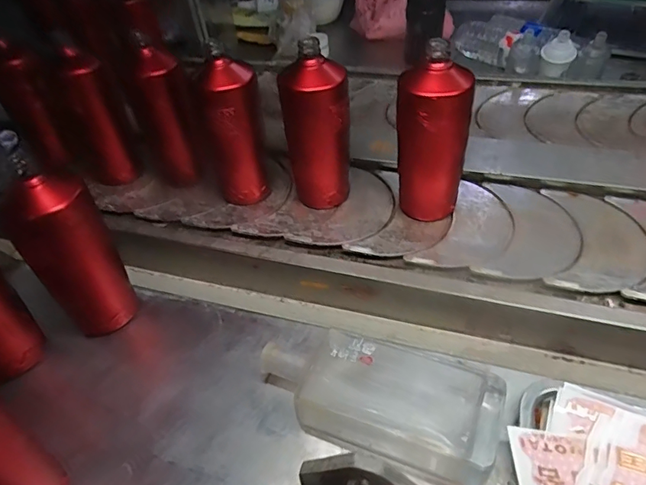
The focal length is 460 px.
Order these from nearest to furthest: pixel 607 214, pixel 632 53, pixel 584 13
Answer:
pixel 607 214 → pixel 632 53 → pixel 584 13

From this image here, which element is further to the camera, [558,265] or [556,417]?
[558,265]

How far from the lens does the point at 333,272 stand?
533 mm

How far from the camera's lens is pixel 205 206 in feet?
2.261

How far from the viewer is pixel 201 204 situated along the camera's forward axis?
2.258 ft

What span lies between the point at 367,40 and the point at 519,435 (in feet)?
3.326

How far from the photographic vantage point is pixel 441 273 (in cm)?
53.3

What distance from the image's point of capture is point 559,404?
0.419m

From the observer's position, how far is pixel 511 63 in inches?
34.61

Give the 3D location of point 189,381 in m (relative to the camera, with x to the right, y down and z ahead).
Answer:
(-0.142, 0.147, 0.486)

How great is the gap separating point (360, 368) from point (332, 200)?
27.4 centimetres

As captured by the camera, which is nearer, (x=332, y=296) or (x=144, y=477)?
(x=144, y=477)

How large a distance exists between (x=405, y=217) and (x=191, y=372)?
12.80 inches

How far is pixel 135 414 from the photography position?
0.464 m

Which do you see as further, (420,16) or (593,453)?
(420,16)

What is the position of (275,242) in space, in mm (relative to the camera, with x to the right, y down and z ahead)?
(-63, 0, 605)

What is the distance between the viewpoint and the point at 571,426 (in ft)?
1.339

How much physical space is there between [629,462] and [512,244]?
0.251m

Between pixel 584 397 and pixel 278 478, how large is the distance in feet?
0.939

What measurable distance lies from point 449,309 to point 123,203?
497 mm

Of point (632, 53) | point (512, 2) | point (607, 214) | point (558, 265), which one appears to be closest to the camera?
point (558, 265)

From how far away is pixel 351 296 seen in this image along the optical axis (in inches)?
21.83

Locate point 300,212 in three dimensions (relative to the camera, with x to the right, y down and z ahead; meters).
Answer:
(-0.031, -0.041, 0.633)
